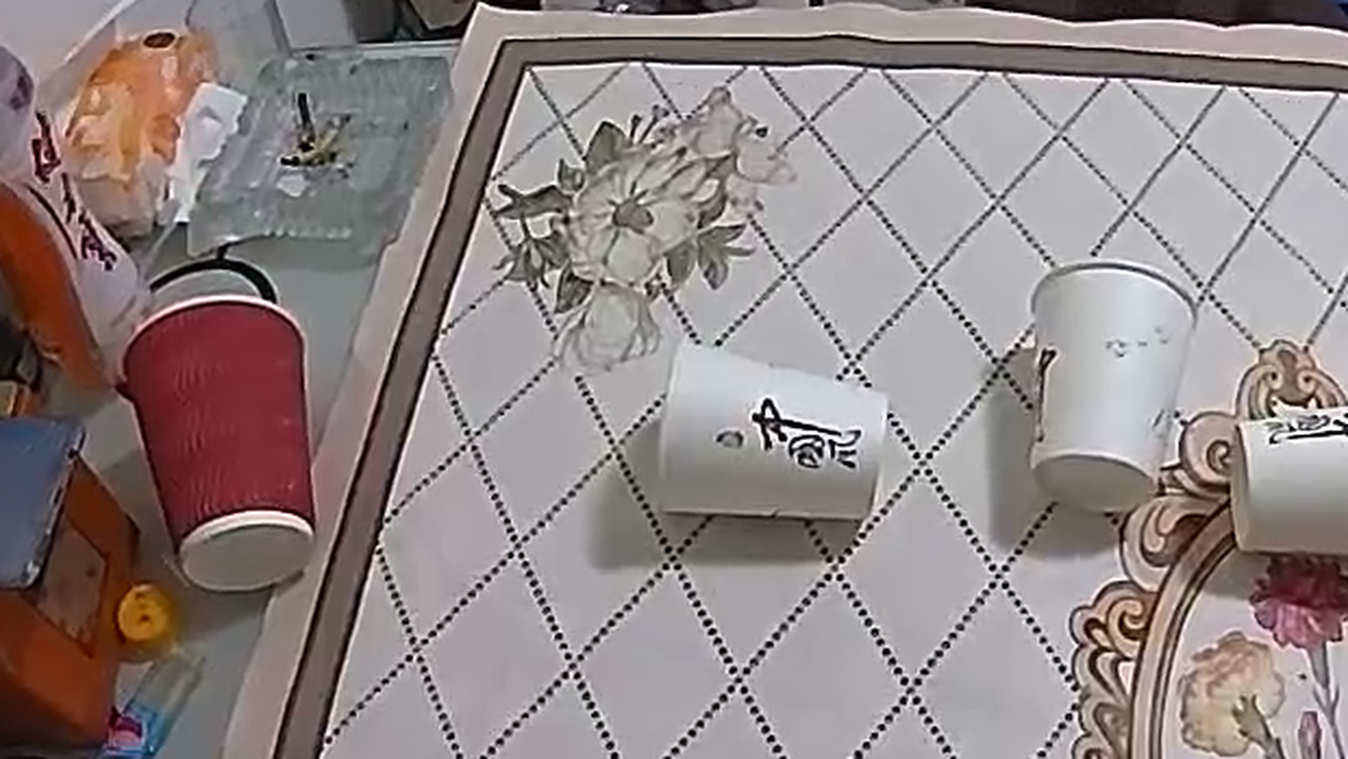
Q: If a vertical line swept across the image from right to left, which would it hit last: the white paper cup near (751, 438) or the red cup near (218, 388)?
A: the red cup
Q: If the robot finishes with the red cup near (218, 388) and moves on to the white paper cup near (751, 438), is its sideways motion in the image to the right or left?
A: right
